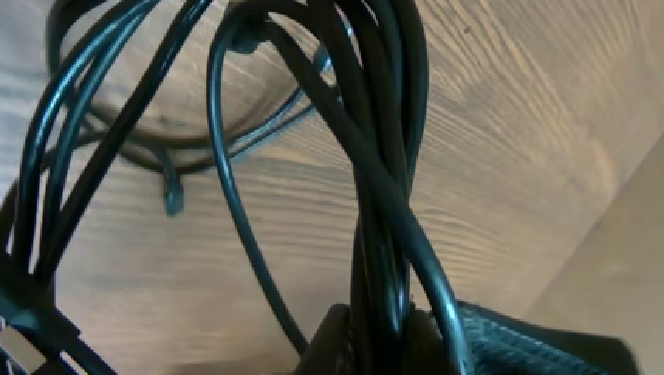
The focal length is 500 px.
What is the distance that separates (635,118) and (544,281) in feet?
0.97

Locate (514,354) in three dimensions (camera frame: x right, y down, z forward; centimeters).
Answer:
(5.7, 5.1, 15.4)

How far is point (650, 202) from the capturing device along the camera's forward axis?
2.488 feet

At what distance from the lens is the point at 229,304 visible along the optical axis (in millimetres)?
383

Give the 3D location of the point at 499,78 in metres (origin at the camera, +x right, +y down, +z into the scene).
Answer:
(0.143, -0.093, 0.414)

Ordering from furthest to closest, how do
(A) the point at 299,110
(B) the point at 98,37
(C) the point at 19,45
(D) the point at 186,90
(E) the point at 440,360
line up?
1. (A) the point at 299,110
2. (D) the point at 186,90
3. (C) the point at 19,45
4. (B) the point at 98,37
5. (E) the point at 440,360

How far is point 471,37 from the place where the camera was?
14.35 inches

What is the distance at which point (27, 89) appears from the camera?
226mm

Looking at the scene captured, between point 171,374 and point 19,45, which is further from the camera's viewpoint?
point 171,374

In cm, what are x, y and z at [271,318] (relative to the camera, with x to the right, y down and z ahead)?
(-4.7, 10.5, 42.2)

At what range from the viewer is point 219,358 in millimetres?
414

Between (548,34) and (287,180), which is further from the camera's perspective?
(548,34)

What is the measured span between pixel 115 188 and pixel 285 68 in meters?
0.11

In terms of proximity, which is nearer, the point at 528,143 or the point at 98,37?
the point at 98,37

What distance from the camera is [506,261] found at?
652 millimetres

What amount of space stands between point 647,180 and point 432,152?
55.1 cm

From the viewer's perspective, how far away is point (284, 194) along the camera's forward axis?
349 millimetres

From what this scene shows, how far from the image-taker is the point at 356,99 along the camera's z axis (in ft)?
0.29

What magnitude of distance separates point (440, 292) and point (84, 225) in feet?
0.81

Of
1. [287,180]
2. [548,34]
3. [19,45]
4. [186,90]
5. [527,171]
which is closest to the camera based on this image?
[19,45]

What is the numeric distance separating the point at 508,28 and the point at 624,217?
54.8 centimetres

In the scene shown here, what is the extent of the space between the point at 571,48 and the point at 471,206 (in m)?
0.18

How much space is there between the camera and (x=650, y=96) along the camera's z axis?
2.089 ft
